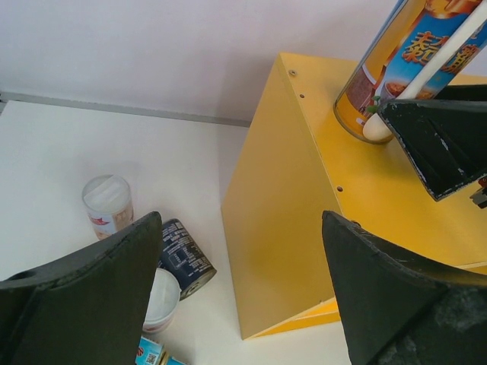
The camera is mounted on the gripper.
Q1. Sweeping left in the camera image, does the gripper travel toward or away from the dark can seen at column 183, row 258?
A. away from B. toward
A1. B. toward

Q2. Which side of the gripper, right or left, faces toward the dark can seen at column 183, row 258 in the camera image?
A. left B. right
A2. A. left

